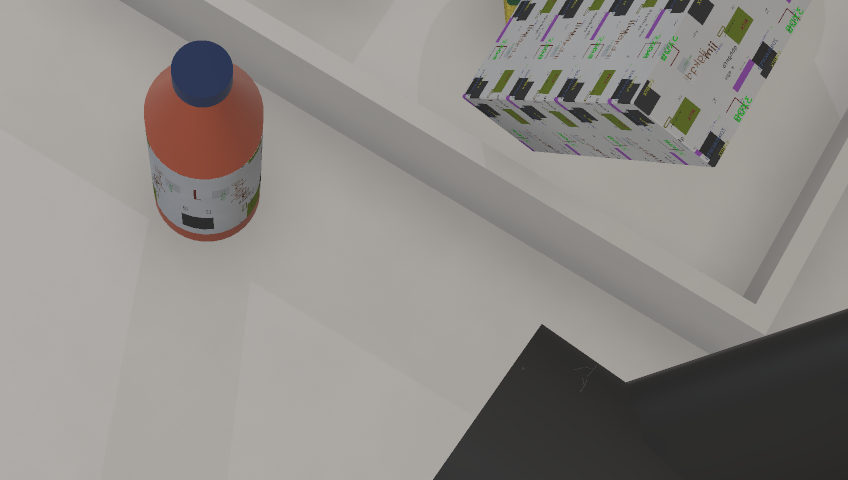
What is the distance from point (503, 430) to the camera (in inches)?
26.14

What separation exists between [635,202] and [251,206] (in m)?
0.23

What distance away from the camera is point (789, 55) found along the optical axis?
1.10 m

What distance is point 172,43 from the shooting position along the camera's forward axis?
1.06 meters

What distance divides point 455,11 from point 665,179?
164mm

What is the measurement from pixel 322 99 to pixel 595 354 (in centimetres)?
21.7

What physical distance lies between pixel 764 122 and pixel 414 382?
271 mm

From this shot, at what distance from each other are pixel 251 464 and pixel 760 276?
31.1 centimetres

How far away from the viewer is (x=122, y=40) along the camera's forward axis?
1.06m

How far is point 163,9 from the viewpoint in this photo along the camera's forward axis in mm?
1038

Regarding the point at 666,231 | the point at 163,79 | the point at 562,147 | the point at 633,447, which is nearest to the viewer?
the point at 633,447

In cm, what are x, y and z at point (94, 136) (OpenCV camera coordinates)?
(-19.3, -6.1, 104.0)

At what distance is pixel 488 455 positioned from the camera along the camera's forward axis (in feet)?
2.18

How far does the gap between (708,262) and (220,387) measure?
297 millimetres

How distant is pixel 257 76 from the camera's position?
105.0 cm

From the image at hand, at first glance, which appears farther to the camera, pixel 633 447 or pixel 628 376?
pixel 628 376

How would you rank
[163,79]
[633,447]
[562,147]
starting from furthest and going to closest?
1. [562,147]
2. [163,79]
3. [633,447]

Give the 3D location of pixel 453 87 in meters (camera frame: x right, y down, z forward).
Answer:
(0.018, -0.092, 1.069)

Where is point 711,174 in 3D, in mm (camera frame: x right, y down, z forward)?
(174, -40, 1070)

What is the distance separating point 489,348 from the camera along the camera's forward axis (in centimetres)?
102.7

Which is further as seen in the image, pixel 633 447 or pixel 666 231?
pixel 666 231

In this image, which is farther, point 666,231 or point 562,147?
point 666,231

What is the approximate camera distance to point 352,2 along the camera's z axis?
1.08 metres
